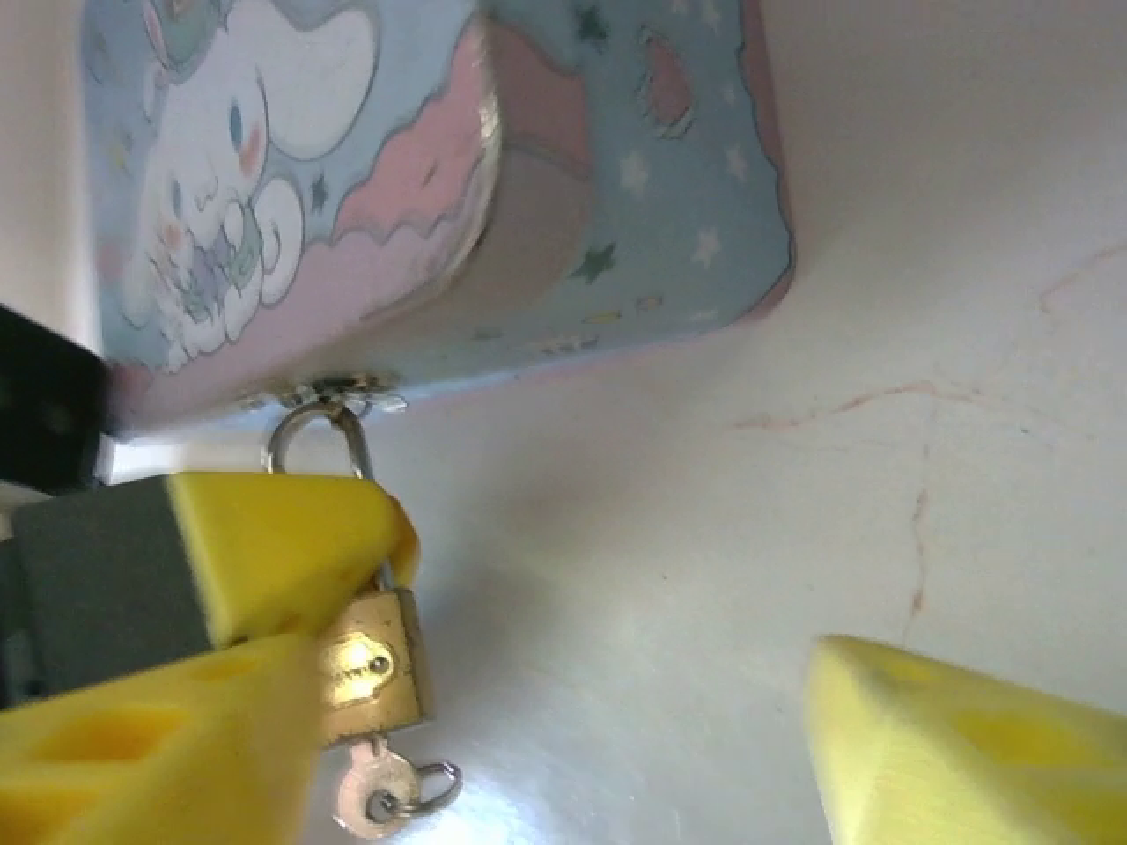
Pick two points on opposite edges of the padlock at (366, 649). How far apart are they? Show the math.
Real span ≈ 2.5 cm
Edge pixels: (357, 597), (381, 733)
Span in the image = √((381 − 357)² + (733 − 597)²) = 138 px
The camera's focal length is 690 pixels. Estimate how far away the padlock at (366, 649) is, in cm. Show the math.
Distance = focal length × real span ÷ span in the image = 690 × 2.5 ÷ 138 = 12.5 cm
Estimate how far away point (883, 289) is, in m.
0.114
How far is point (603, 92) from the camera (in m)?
0.089
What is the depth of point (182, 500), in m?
0.123
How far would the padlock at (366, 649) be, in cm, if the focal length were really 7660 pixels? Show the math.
Distance = focal length × real span ÷ span in the image = 7660 × 2.5 ÷ 138 = 138.8 cm
